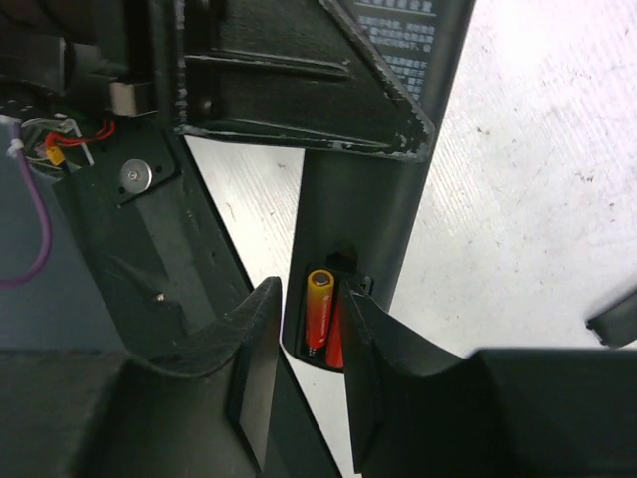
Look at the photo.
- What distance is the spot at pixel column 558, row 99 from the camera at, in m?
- about 0.280 m
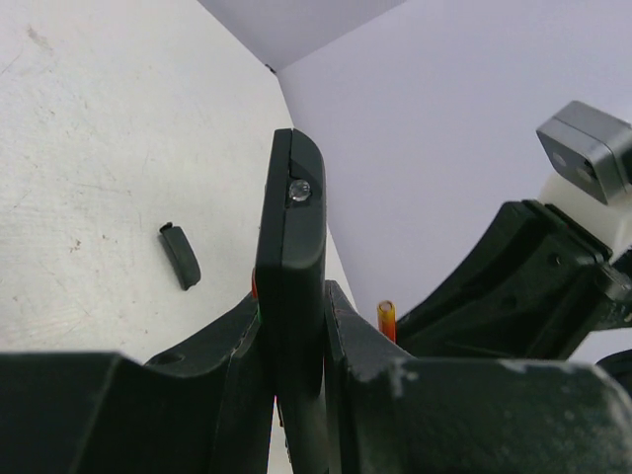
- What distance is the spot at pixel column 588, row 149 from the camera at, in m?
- about 0.176 m
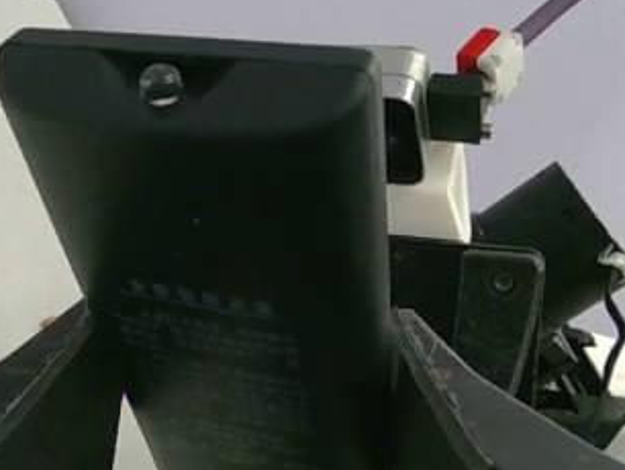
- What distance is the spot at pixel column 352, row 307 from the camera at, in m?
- about 0.106 m
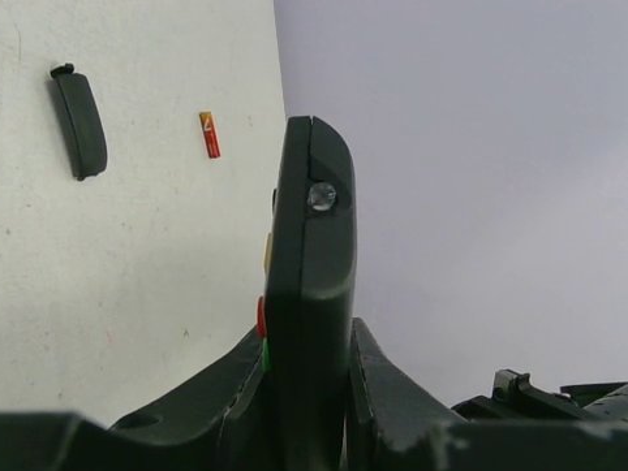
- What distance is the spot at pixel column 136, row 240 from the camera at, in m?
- about 0.358 m
